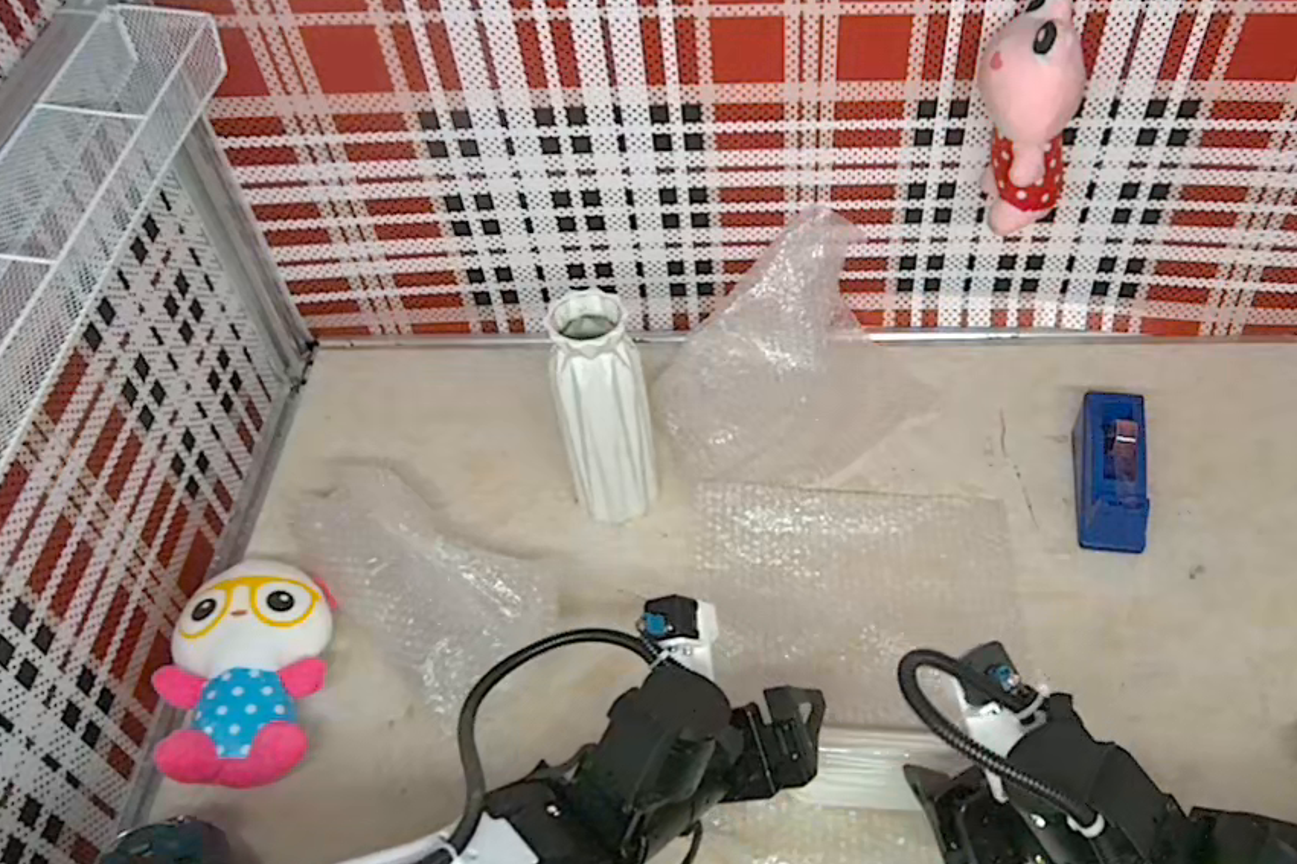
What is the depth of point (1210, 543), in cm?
107.1
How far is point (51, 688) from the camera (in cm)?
87.0
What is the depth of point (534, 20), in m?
0.98
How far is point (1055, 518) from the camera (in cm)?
108.7
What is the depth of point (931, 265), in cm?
123.4
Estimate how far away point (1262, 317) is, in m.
1.26
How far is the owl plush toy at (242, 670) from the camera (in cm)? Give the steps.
Opposite edges: (230, 783), (255, 556)
True size ≈ 19.2 cm
Size in pixels = √((255 − 230)² + (783 − 556)²) = 228 px
Focal length ≈ 1120 px
Depth = focal length × true size ÷ size in pixels = 1120 × 19.2 ÷ 228 = 94.3 cm
